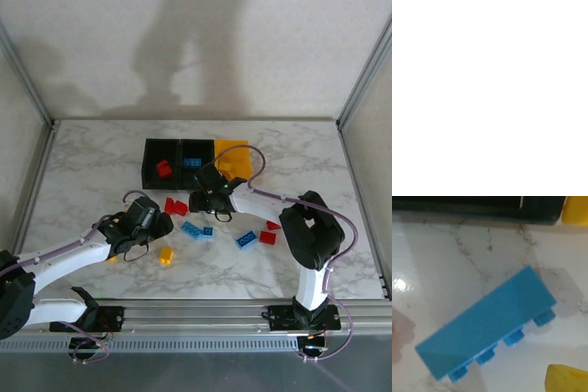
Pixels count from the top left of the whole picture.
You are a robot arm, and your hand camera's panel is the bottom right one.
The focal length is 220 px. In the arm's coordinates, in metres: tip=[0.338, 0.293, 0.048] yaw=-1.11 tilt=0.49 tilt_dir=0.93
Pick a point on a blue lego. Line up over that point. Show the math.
Blue lego: pixel (488, 322)
Where the gripper would land: (470, 370)
Gap right in the image ≈ 0.008 m
Gap up in the image ≈ 0.023 m
Image right, in the arm's axes = (cos(yaw), sin(yaw)) = (cos(-1.11), sin(-1.11)) = (0.445, -0.896)
Image up, in the arm's axes = (-sin(yaw), cos(yaw)) = (0.896, 0.445)
Move = gap right × image right + gap up × image up = 0.008 × (0.445, -0.896) + 0.023 × (0.896, 0.445) = (0.024, 0.003) m
Target = tip + move = (0.338, 0.293) + (0.024, 0.003) = (0.362, 0.296) m
Distance to move = √(0.024² + 0.003²) = 0.024 m
Already lined up (within 0.02 m)? 0.024 ≥ 0.02, so no
